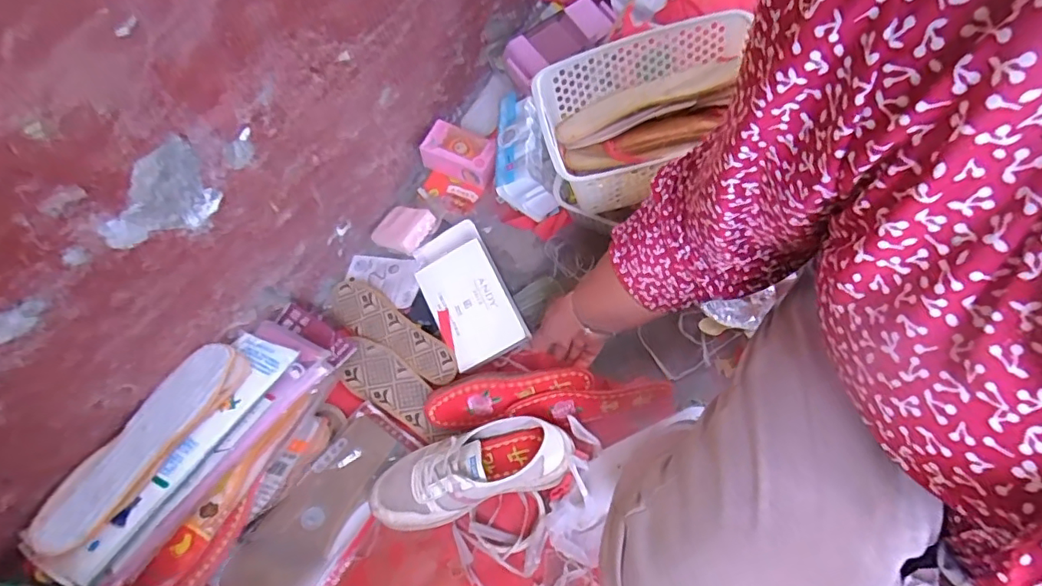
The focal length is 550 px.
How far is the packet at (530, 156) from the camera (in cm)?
88.1
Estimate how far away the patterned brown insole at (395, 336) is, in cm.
81.7
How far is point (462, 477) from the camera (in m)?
0.647
